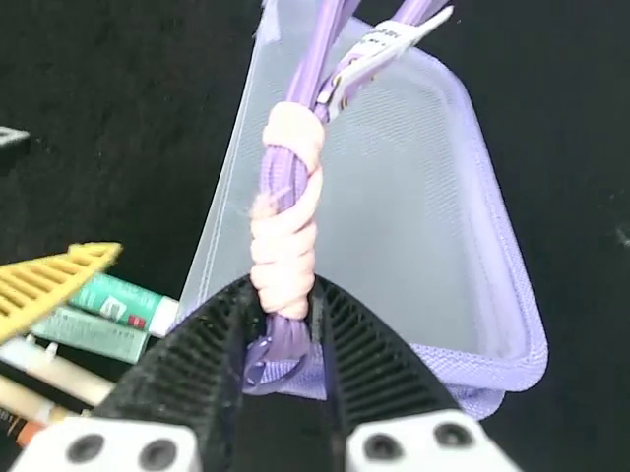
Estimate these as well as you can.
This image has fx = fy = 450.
Input: What's the distance between the teal stick at 90,335 and the translucent lavender pouch at 394,226 (cm)? Format: JSON
Output: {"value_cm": 17.8}
Input: If I'm looking through this camera, how far away is the teal stick at 90,335 (cm)? Format: JSON
Output: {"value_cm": 24.1}
Input: How far away from the viewer does the green tube at 123,300 sit (cm)? Format: JSON
Output: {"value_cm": 23.9}
Input: From the camera's point of view, which is nearer: the spot at pixel 251,90 or the spot at pixel 389,345? Format: JSON
Output: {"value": "spot at pixel 389,345"}
Input: How far off is the translucent lavender pouch at 394,226 from whoever took this picture (cm)? Format: JSON
Output: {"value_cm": 26.0}
